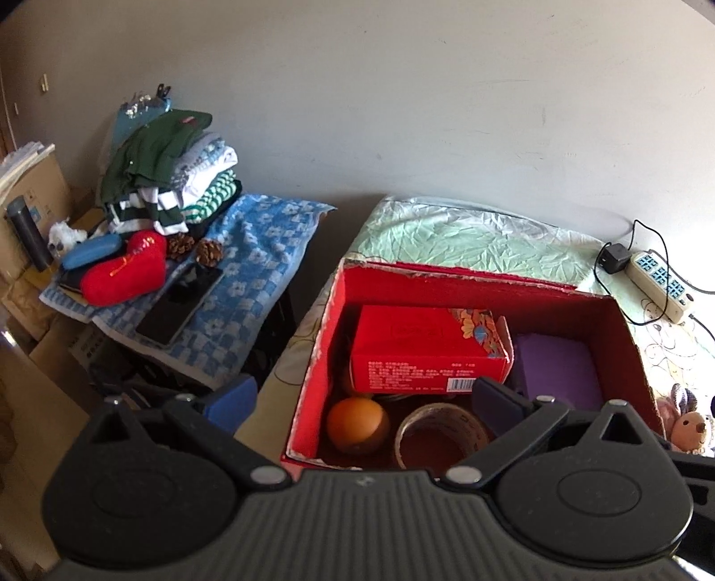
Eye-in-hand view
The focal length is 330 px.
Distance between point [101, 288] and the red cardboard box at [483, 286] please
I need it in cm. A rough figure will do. 52 cm
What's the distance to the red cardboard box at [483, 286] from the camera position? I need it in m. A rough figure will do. 0.30 m
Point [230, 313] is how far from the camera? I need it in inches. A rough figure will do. 17 in
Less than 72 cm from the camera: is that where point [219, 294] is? yep
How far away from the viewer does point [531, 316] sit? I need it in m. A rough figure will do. 0.31 m
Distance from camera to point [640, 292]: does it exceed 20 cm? yep
